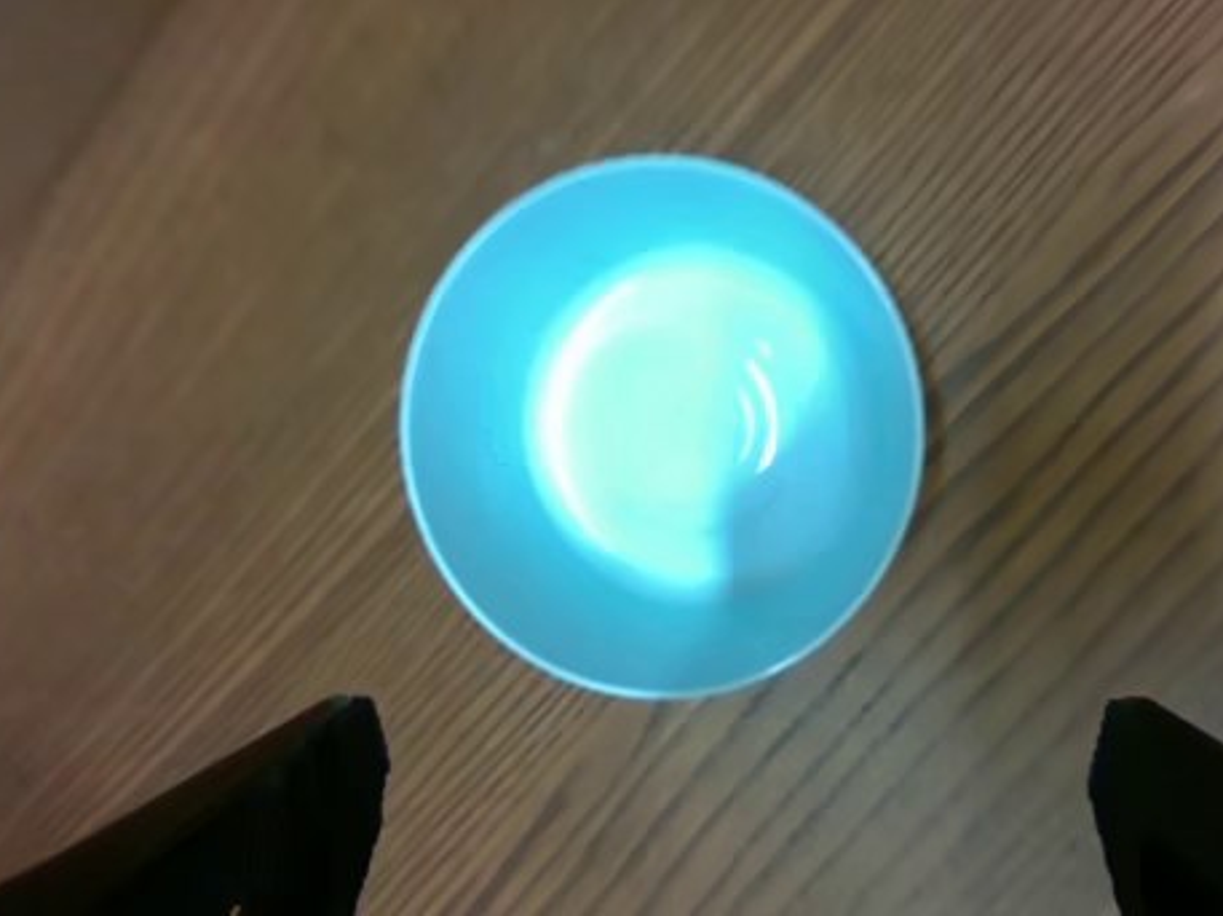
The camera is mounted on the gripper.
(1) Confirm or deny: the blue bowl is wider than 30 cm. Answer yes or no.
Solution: no
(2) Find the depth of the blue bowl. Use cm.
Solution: 23.7 cm
